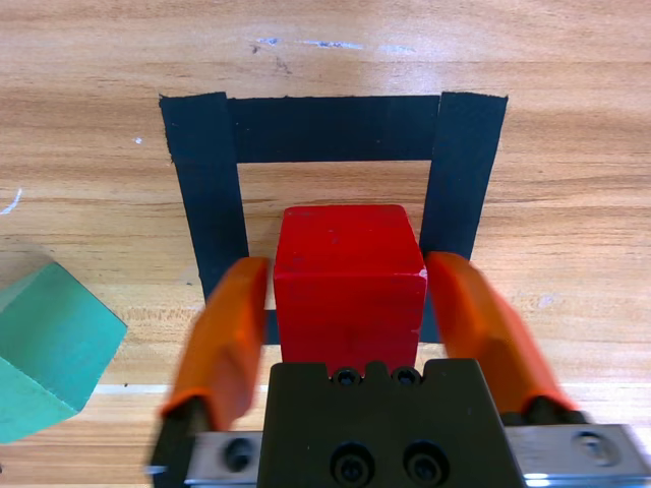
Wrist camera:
> In this picture, how far from the camera is the small matte red cube seen at (349, 285)? Report lengths in cm.
10.3 cm or so.
> depth from camera for pixel (640, 116)
Report lengths in cm.
It's about 12.0 cm away.
> From where this photo was taken, how far away is pixel (168, 215)? Report lengths in cm.
Maybe 13.8 cm.
